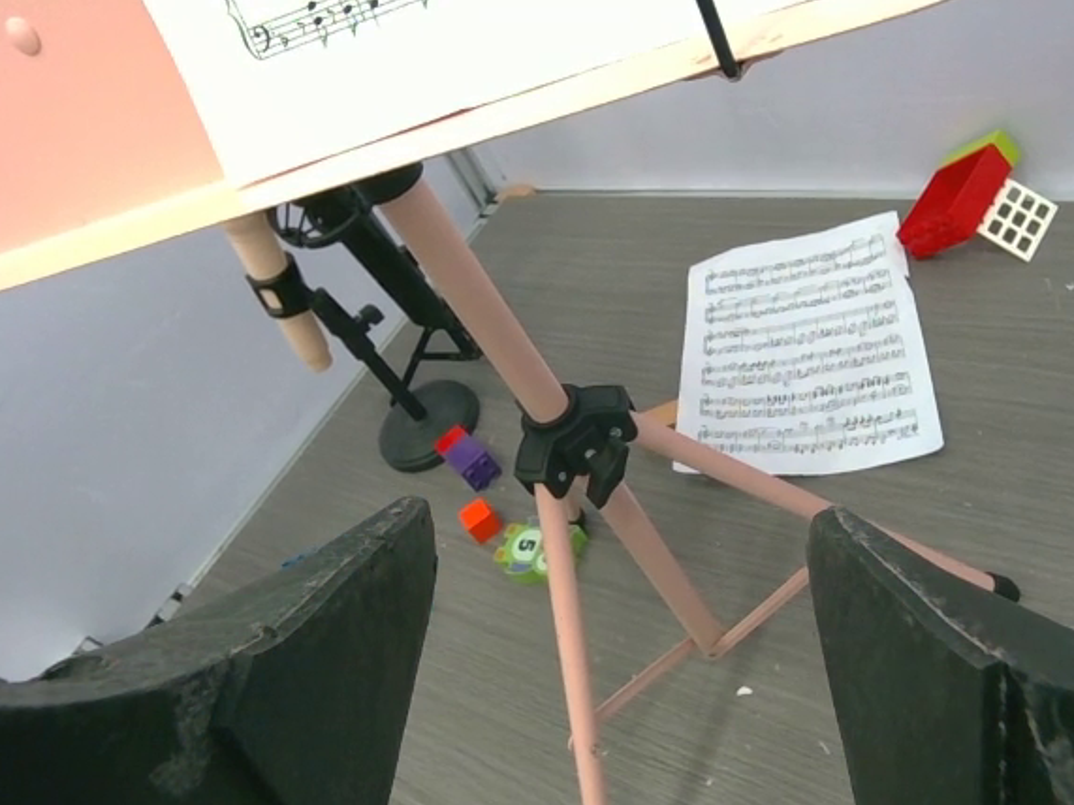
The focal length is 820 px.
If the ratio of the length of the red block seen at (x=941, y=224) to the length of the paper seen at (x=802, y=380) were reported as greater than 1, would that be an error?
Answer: Yes.
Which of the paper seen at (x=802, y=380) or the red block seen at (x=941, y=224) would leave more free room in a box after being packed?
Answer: The red block.
